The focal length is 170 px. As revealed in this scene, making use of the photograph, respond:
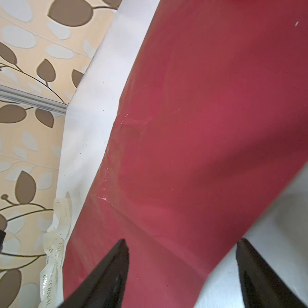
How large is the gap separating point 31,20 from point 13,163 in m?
0.458

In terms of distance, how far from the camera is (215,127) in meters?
0.141

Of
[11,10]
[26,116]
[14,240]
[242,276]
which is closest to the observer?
[242,276]

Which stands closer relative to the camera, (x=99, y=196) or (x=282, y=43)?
(x=282, y=43)

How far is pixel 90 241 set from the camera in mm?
332

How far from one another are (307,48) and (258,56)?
0.102 feet

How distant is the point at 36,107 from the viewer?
0.812m

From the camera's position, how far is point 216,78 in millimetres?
147

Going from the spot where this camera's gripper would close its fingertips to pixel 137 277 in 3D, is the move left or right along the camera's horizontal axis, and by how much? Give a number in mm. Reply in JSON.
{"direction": "left", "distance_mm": 31}

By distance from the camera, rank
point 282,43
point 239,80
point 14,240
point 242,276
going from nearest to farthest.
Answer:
1. point 242,276
2. point 282,43
3. point 239,80
4. point 14,240

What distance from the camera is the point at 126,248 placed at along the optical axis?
9.6 cm

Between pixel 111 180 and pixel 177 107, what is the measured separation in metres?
0.171

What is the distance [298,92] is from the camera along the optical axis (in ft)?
0.306

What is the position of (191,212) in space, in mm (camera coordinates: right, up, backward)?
(35, -48, -150)

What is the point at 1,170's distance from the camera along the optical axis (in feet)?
2.282

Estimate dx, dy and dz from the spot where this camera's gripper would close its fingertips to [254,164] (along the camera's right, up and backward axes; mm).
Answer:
(55, 42, -17)

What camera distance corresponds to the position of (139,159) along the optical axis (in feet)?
0.764

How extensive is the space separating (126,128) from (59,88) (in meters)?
0.605

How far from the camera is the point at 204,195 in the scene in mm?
142

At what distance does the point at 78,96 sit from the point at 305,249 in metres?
0.693

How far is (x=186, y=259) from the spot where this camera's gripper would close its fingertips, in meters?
0.068

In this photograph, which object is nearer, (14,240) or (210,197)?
(210,197)

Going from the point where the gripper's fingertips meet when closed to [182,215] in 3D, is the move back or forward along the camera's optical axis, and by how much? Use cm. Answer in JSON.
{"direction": "forward", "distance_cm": 6.5}

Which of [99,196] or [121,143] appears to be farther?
[99,196]

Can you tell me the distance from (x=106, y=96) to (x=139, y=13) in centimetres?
16.0

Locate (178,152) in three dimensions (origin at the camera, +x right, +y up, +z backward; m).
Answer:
(0.026, 0.001, -0.175)

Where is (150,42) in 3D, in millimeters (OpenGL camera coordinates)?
(-4, 157, -258)
